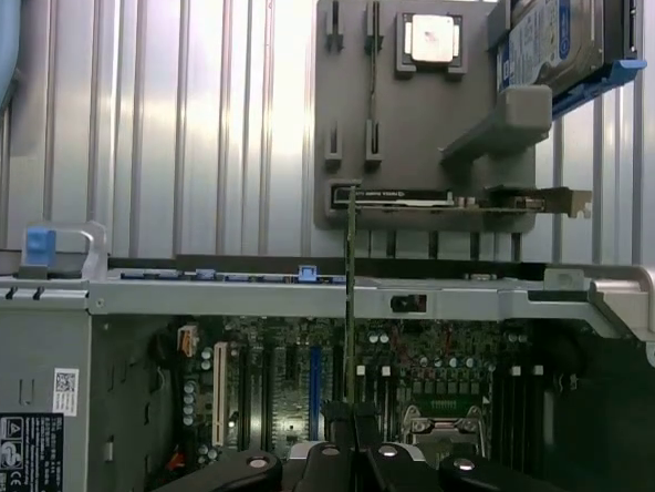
Tell me which of the point at (511, 34) and the point at (6, 388) is more distant from the lens.
Options: the point at (511, 34) | the point at (6, 388)

the point at (511, 34)

Depth reading at the point at (215, 196)?
Options: 0.77 m | 0.40 m | 0.21 m

0.40 m

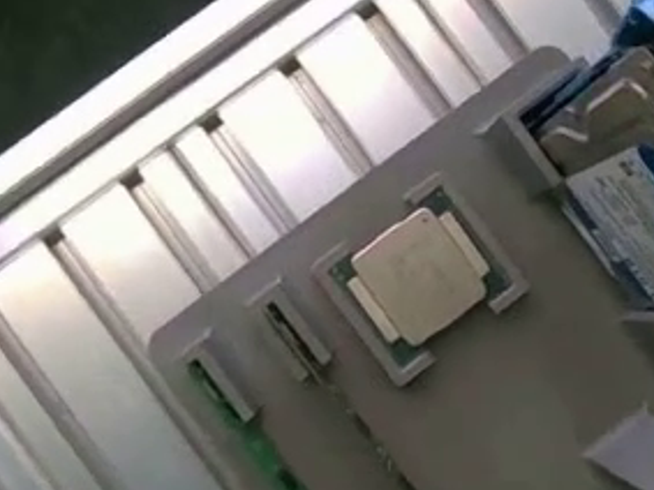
Tell me which of the point at (158, 63) and the point at (28, 47) is more distant from the lens.
Options: the point at (28, 47) | the point at (158, 63)

the point at (28, 47)

Depth reading at the point at (345, 428)?
Options: 0.13 m | 0.36 m | 0.21 m

0.36 m

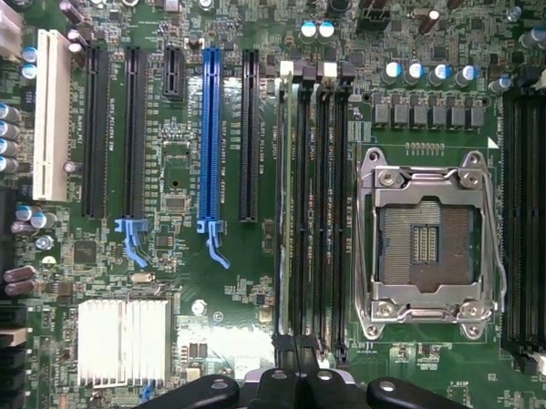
Depth reading at the board @ (231, 291)?
Options: 0.19 m | 0.09 m

0.19 m

